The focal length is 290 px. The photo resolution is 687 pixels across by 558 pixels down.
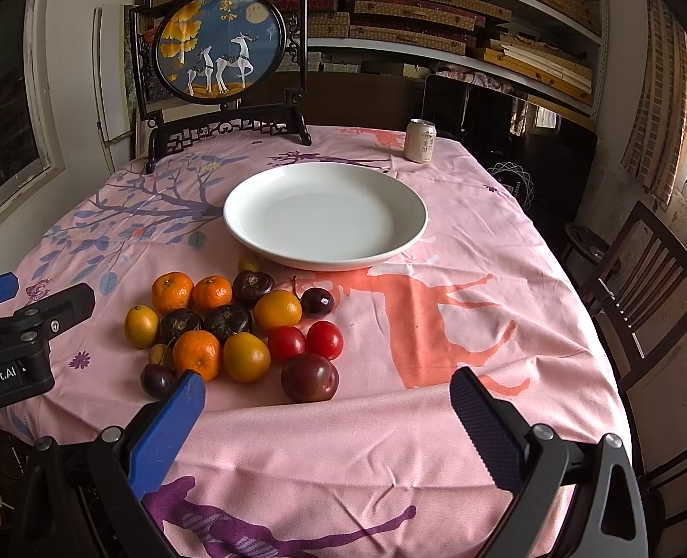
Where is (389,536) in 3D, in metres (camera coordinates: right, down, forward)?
(0.031, 0.158, 0.127)

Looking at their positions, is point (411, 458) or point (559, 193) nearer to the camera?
point (411, 458)

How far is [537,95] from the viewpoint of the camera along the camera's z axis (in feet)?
3.403

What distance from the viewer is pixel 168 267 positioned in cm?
29.8

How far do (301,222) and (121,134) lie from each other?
61.56 inches

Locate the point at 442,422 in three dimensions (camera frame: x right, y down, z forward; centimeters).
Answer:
(7.3, 10.3, 18.6)

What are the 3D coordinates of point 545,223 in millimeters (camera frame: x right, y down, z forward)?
(1066, -297, 1260)

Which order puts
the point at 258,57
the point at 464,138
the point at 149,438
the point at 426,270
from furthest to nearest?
1. the point at 464,138
2. the point at 258,57
3. the point at 426,270
4. the point at 149,438

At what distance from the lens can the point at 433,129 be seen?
0.544m

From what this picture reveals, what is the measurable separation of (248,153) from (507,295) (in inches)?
21.51

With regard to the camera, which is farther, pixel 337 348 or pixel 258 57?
pixel 258 57

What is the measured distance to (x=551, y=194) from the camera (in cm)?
117.9

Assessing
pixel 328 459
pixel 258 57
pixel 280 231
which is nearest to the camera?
pixel 328 459

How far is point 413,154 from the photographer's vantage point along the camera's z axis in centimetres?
58.1

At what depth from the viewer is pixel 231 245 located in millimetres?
333

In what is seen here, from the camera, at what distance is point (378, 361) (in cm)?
23.4

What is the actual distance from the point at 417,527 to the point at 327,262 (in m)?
0.228

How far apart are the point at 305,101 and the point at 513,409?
1387 millimetres

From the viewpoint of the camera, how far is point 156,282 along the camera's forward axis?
0.237 metres

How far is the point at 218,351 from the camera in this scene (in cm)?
19.9

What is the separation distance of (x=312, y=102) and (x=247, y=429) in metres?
1.330

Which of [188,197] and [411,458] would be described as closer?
[411,458]

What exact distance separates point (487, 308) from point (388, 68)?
52.55 inches
